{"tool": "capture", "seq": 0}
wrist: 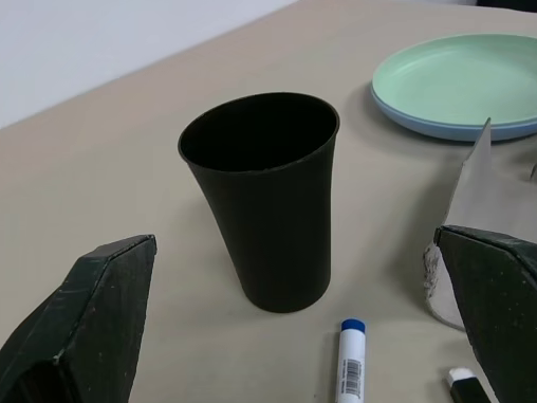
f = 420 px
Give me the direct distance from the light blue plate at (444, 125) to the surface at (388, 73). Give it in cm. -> 11.3 centimetres
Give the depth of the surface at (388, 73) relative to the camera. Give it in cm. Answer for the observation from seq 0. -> 42.9 centimetres
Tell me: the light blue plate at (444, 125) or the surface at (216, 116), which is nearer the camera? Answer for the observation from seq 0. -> the surface at (216, 116)
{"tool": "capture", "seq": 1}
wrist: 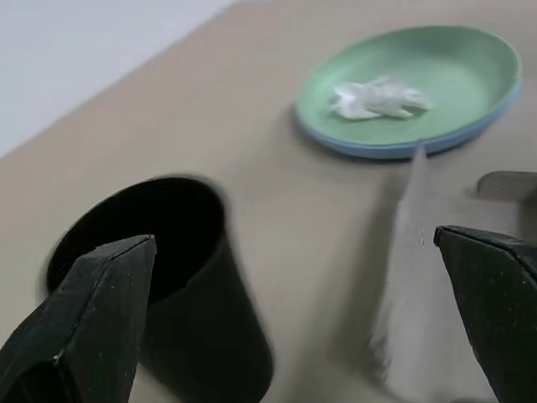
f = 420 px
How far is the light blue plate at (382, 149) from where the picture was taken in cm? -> 31.4 centimetres
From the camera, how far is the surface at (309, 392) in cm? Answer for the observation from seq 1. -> 21.3 centimetres
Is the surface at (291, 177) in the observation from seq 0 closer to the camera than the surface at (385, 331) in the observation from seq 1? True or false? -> true
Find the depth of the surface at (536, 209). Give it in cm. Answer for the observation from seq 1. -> 24.7 centimetres
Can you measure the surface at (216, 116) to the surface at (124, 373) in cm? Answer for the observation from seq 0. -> 16.7 centimetres
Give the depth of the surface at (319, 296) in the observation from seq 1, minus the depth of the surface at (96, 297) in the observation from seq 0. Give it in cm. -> 18.3 centimetres
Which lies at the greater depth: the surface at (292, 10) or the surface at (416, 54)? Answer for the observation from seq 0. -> the surface at (292, 10)
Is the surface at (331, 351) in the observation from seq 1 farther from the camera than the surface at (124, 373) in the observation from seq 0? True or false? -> true
